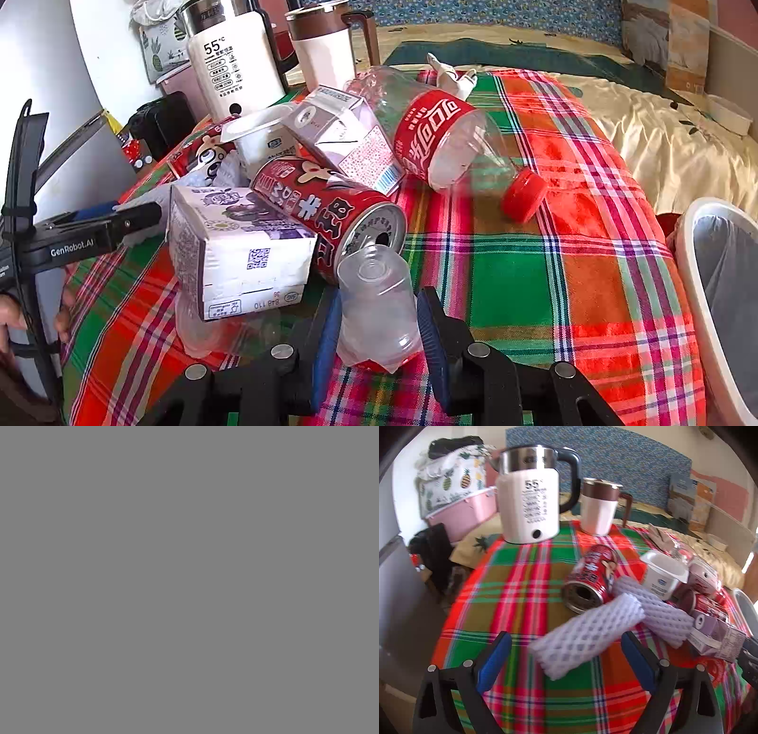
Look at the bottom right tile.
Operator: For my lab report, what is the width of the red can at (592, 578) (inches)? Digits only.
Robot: 1.8
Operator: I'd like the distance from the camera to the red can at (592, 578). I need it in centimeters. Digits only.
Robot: 14.0
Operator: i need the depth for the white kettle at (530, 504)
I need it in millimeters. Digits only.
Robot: 236
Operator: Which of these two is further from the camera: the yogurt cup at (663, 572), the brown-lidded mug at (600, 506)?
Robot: brown-lidded mug
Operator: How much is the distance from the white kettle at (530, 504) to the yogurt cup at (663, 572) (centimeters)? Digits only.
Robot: 25.0
